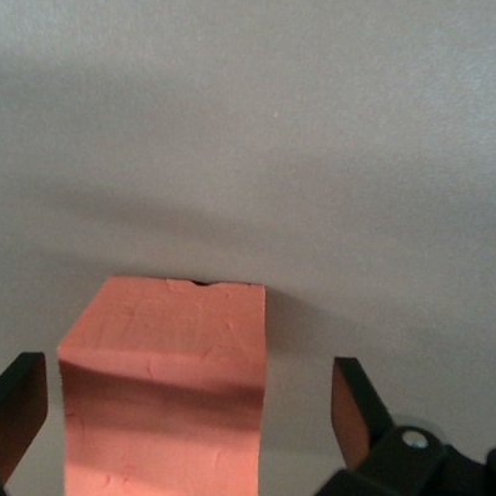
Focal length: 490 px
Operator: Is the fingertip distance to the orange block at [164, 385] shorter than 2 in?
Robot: yes
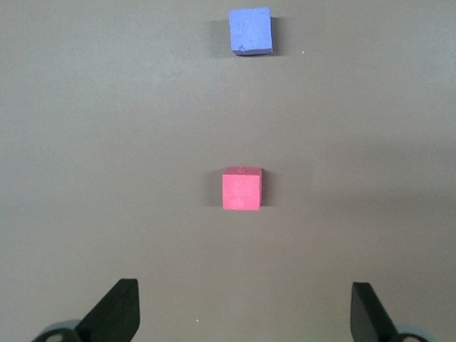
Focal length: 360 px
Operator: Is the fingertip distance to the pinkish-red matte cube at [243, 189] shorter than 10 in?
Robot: no
